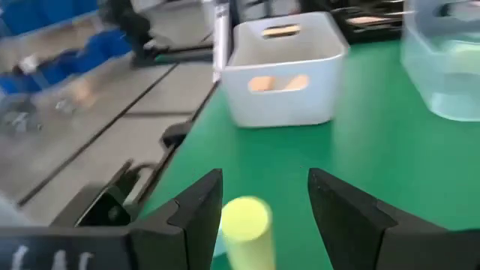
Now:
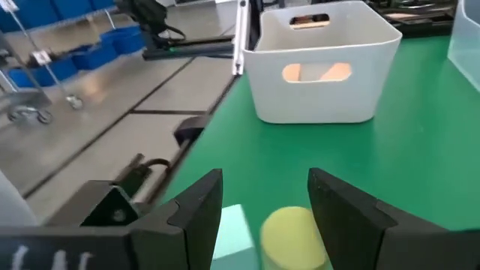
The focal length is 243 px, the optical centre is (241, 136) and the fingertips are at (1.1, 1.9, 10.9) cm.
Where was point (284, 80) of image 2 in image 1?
[253, 91]
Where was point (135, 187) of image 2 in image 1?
[126, 190]
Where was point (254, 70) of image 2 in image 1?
[227, 82]
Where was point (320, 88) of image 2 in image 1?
[283, 97]
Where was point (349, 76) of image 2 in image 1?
[307, 86]
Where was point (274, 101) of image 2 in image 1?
[246, 108]
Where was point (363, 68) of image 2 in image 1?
[317, 79]
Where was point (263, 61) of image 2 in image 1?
[234, 75]
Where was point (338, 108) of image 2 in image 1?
[301, 112]
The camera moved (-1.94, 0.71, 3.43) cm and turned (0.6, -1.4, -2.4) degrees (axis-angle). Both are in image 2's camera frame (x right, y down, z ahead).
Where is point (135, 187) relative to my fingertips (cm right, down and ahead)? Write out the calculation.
In image 1: (126, 190)
Lens distortion: small
Without the rotation = (126, 190) rotated by (-0.6, 1.4, 2.4) degrees = (131, 187)
Disparity in x = 131 − 135 = -4 px, too small to triangulate
Depth ≈ 19.6 cm
Right of the camera = (x − centre x) × depth / focal length = (135 − 241) × 19.6 / 243 = -8.5 cm
Down from the camera = (y − centre y) × depth / focal length = (187 − 136) × 19.6 / 243 = 4.1 cm
From the fingertips = (right, down, depth) − fingertips = (-8.5, 4.1, 19.6) − (1.1, 1.9, 10.9) = (-9.6, 2.2, 8.7) cm
Between the fingers? no
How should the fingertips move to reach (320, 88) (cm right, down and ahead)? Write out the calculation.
In image 1: (283, 97)
Lens distortion: small
Without the rotation = (283, 97) rotated by (-0.6, 1.4, 2.4) degrees = (291, 101)
Disparity in x = 291 − 320 = -29 px
Pixels from centre = 291 − 241 = 50 px
Depth = (focal length × move right − pixels from centre × move ahead) / disparity = (243 × (-1.94) − 50 × 3.43) / (-29) = (-471.42 − 171.5) / (-29) = -642.92 / (-29) = 22.2 cm
Right of the camera = (x − centre x) × depth / focal length = (320 − 241) × 22.2 / 243 = 7.2 cm
Down from the camera = (y − centre y) × depth / focal length = (88 − 136) × 22.2 / 243 = -4.4 cm
From the fingertips = (right, down, depth) − fingertips = (7.2, -4.4, 22.2) − (1.1, 1.9, 10.9) = (6.1, -6.3, 11.3) cm
Between the fingers? no
